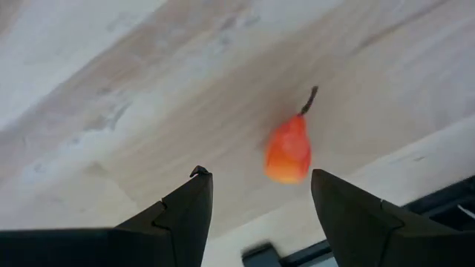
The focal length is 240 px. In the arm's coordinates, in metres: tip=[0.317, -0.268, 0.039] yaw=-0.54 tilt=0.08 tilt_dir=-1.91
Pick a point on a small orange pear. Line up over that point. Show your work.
Small orange pear: at (288, 151)
Spot straight below the gripper: (255, 139)
Error right in the image ~ 0.016 m
Error up in the image ~ 0.004 m
Image right, in the arm's axes = (cos(yaw), sin(yaw)) = (cos(-0.54), sin(-0.54)) = (0.858, -0.514)
Image up, in the arm's axes = (-sin(yaw), cos(yaw)) = (0.514, 0.858)
Move = error right * image right + error up * image up = 0.016 * (0.858, -0.514) + 0.004 * (0.514, 0.858) = (0.016, -0.005) m
Goal = tip + move = (0.317, -0.268) + (0.016, -0.005) = (0.333, -0.273) m
Distance to move = sqrt(0.016**2 + (-0.005)**2) = 0.017 m
Lined up to begin with (within 0.02 m)? 0.017 < 0.02, so yes
